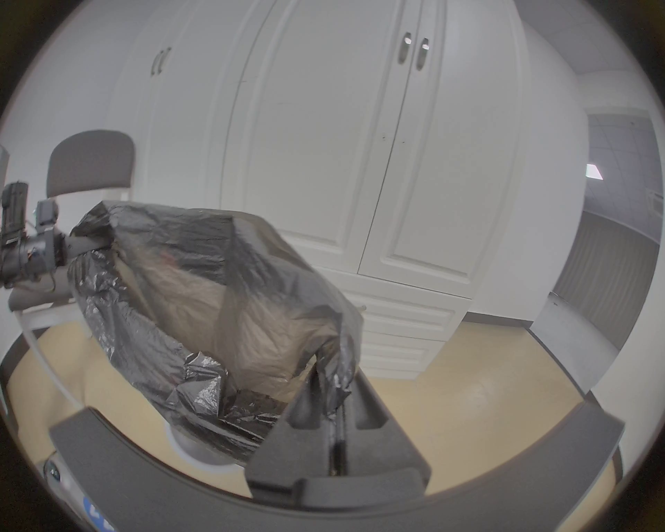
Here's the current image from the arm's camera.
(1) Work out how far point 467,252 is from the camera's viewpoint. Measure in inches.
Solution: Looks like 16.8 inches.
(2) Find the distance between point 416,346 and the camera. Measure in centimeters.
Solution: Depth: 56.7 centimeters.
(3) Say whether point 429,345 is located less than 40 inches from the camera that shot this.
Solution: yes
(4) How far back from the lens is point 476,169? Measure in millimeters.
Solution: The camera is 341 millimeters from point 476,169.
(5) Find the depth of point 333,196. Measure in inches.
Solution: 15.7 inches from the camera.
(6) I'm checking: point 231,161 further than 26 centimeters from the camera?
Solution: yes
